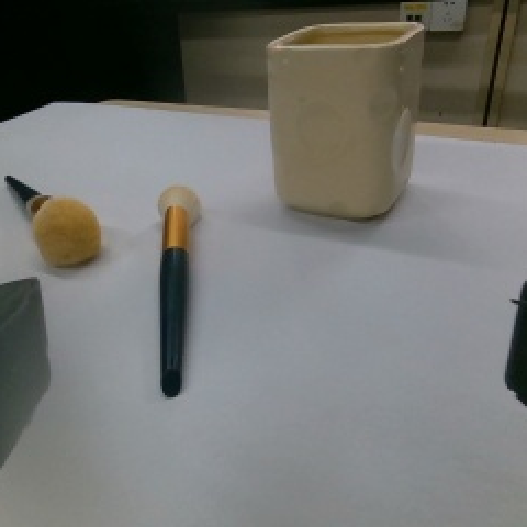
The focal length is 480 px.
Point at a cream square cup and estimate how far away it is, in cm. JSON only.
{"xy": [345, 117], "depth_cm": 27.3}
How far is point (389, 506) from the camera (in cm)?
15.5
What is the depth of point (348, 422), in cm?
18.3
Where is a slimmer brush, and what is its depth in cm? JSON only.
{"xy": [174, 286], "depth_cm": 25.1}
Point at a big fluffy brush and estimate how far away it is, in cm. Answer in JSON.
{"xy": [58, 227], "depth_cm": 29.0}
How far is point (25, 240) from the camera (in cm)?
34.3
